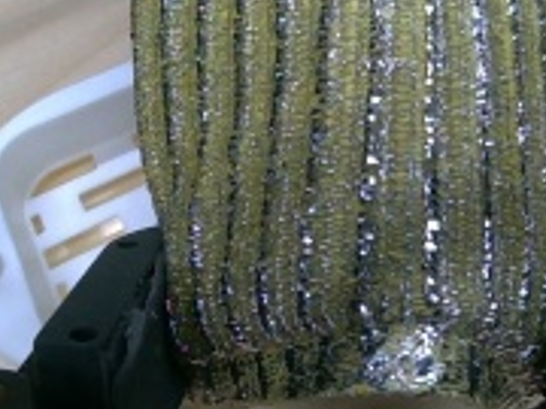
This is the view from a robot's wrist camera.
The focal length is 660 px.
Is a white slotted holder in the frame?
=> yes
